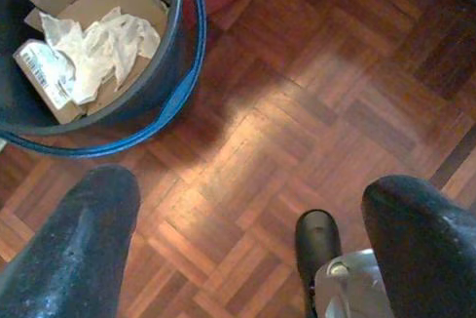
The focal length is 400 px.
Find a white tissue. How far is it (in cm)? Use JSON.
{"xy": [112, 42], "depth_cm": 54.7}
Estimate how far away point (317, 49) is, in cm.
66.4
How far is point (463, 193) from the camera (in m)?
0.62
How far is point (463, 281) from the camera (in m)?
0.06
